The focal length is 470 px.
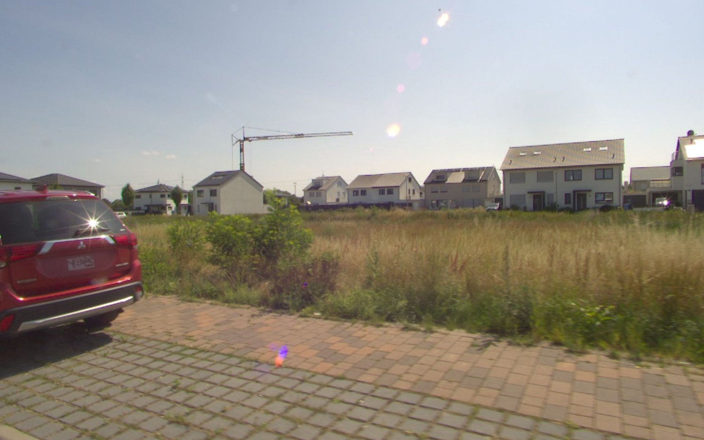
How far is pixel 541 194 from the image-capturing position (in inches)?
2457

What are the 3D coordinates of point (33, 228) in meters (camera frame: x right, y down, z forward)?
(-3.60, 0.09, 5.15)

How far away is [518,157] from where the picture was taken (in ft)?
218

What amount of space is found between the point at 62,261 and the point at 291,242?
420cm

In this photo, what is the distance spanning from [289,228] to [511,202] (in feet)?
197

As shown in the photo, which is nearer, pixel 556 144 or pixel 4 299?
pixel 4 299

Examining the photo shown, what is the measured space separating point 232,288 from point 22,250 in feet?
11.1

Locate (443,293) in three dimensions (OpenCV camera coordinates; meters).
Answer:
(1.17, 0.90, 6.09)

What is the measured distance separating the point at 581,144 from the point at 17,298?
70.7 meters

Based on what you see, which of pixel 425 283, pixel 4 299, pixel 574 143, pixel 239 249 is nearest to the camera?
pixel 4 299

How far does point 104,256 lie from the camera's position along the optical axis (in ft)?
16.1

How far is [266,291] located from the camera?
267 inches

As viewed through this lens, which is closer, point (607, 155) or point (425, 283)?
point (425, 283)

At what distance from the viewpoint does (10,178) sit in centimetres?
6859

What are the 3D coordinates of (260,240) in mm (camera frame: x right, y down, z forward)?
(-1690, 363, 8510)

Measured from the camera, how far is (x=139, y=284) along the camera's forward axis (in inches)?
205

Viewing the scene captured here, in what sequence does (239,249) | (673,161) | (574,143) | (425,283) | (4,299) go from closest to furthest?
1. (4,299)
2. (425,283)
3. (239,249)
4. (673,161)
5. (574,143)

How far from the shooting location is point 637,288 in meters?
5.14

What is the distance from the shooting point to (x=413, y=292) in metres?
6.23

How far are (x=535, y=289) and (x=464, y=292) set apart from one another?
3.38 feet

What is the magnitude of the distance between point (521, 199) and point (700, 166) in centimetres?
1926

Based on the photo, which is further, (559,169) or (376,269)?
(559,169)

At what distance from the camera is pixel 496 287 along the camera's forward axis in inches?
242
